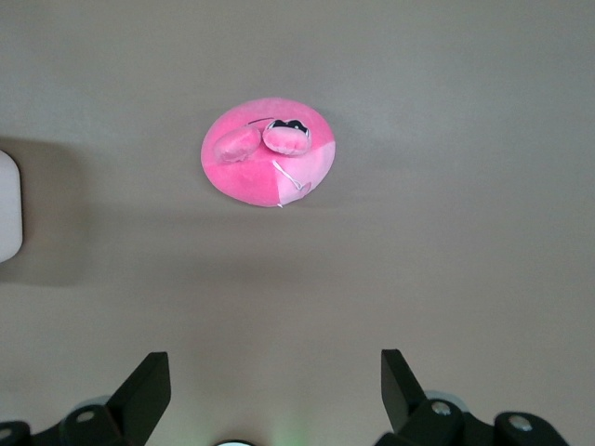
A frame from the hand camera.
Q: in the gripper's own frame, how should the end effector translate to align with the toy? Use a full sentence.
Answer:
Lining up the fingers on the toy means moving them 2.1 centimeters to the left and 11.5 centimeters up.
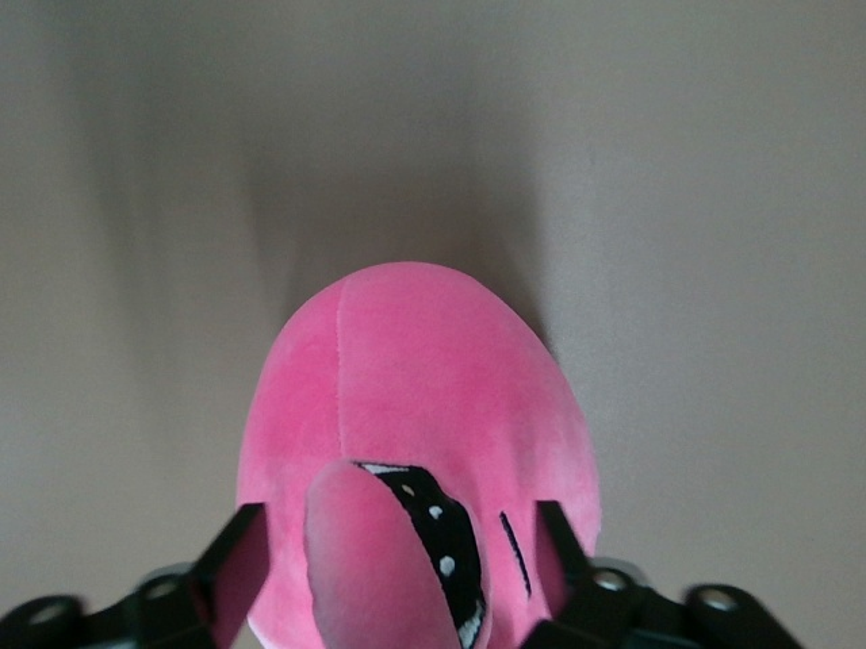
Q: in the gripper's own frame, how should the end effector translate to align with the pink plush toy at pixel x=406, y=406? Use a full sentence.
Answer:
Lining up the fingers on the pink plush toy at pixel x=406, y=406 means moving them 0.1 centimeters to the right and 3.4 centimeters up.
